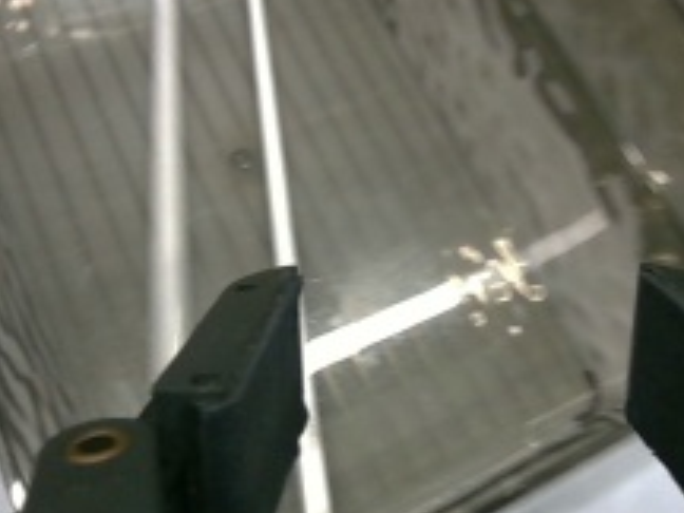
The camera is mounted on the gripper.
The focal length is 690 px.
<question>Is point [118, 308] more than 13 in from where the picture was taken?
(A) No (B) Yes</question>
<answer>(A) No</answer>
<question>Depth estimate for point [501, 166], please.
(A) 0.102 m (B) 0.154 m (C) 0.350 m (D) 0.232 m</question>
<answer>(D) 0.232 m</answer>
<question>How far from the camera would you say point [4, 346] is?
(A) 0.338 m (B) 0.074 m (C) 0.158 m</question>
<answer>(C) 0.158 m</answer>
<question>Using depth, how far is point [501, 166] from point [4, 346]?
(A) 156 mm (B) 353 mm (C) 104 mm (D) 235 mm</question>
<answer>(A) 156 mm</answer>
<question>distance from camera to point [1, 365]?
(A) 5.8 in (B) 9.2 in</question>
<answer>(A) 5.8 in</answer>
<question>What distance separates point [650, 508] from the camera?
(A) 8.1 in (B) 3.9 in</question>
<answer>(A) 8.1 in</answer>
